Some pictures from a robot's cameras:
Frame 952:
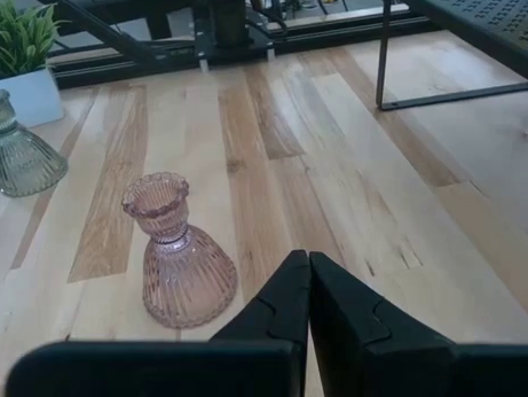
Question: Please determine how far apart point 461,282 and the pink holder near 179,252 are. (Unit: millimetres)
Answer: 188 mm

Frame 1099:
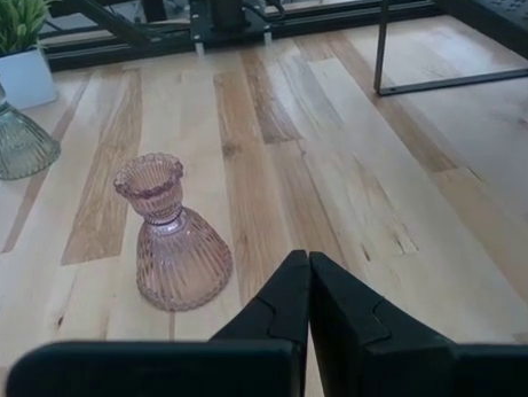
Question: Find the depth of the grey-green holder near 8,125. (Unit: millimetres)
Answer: 362 mm

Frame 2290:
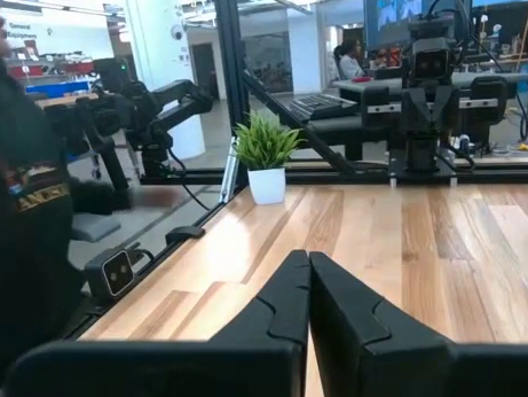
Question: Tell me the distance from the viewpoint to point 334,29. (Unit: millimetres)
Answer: 3851 mm

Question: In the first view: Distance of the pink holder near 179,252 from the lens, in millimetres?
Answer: 235 mm

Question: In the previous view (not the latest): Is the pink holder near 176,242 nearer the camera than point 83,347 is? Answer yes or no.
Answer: No

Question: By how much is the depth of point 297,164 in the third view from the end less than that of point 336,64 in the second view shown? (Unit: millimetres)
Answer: 130 mm

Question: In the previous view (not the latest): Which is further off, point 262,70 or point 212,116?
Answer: Point 262,70

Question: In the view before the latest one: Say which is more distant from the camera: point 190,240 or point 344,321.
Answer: Point 190,240

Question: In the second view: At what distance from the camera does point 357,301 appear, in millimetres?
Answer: 71 mm

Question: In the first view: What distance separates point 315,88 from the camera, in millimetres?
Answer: 493 mm

